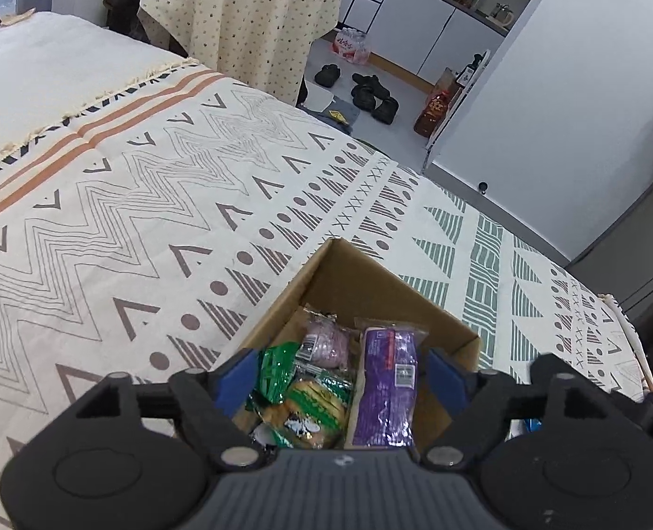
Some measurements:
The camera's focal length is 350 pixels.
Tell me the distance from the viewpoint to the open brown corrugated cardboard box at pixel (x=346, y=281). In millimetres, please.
293

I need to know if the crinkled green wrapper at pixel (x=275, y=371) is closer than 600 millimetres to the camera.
Yes

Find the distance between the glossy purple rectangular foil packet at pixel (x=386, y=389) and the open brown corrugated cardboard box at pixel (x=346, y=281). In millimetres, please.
98

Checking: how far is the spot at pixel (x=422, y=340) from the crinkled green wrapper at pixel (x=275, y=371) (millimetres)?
128

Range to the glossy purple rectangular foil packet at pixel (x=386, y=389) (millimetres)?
235

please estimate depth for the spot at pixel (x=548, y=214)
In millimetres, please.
1398

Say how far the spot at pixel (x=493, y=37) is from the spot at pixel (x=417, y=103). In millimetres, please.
784

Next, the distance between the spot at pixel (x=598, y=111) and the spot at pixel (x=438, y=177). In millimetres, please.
812

